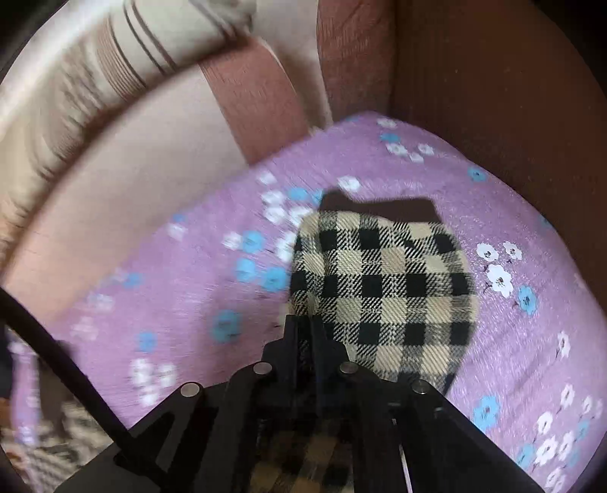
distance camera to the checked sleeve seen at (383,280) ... 13.6 centimeters
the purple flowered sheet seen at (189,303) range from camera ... 17.4 centimeters
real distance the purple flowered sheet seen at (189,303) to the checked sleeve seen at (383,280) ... 14.9 centimeters
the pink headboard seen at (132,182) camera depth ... 22.8 centimeters
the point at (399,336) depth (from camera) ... 12.1 centimeters
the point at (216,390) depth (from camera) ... 6.7 centimeters
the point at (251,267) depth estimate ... 17.8 centimeters
